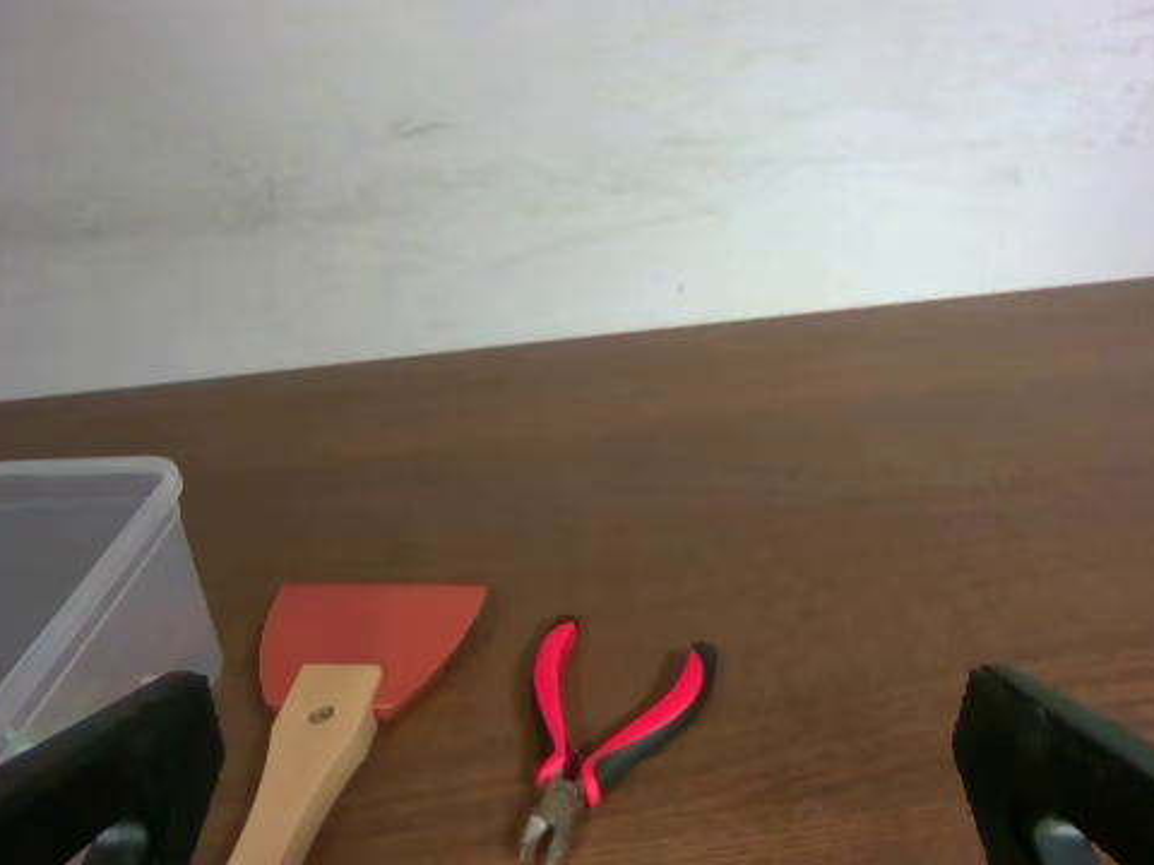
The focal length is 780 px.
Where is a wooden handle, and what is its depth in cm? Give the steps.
Location: (328, 722)
Edges: (267, 753), (347, 780)
Size in the image = sqrt((347 - 267)**2 + (780 - 753)**2) = 84 px
Actual size ~ 3.1 cm
Depth = focal length * actual size / size in the image = 780 * 3.1 / 84 = 28.8 cm
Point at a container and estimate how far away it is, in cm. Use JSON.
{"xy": [10, 589], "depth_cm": 32.7}
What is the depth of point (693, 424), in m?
0.505
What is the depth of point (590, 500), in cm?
43.6
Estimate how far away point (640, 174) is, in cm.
58.6
